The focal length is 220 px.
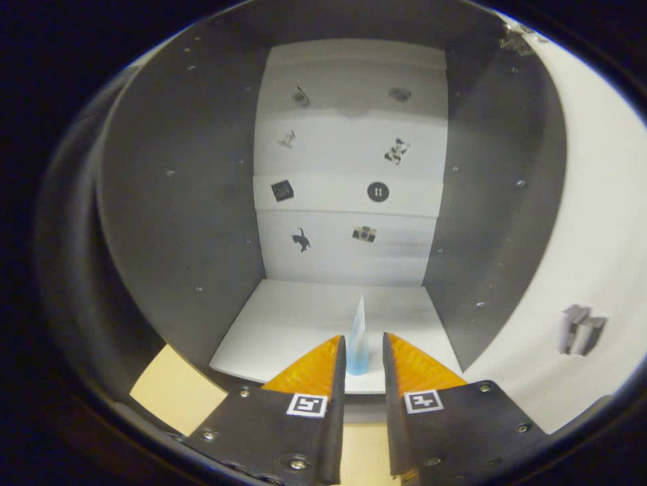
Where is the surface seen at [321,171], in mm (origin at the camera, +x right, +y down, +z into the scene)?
(-7, -151, 391)

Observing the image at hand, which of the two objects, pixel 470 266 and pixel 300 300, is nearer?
pixel 470 266

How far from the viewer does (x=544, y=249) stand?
112 millimetres

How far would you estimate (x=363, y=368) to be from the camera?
0.24 meters

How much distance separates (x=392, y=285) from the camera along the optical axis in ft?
1.50

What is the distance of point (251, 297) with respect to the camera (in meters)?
0.41

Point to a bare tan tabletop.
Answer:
(173,391)

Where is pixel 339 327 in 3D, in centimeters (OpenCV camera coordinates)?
(2.1, 15.5, 33.3)

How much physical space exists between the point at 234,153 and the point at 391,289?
0.42m

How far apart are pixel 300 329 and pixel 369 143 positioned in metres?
0.38

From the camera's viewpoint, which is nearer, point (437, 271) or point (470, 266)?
point (470, 266)

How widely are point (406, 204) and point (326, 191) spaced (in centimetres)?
15.0

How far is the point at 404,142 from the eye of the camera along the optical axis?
0.34 meters

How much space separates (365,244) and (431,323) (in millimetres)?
213

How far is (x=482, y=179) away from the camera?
218 mm

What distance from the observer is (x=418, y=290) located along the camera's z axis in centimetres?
41.3

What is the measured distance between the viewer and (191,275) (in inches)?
9.97
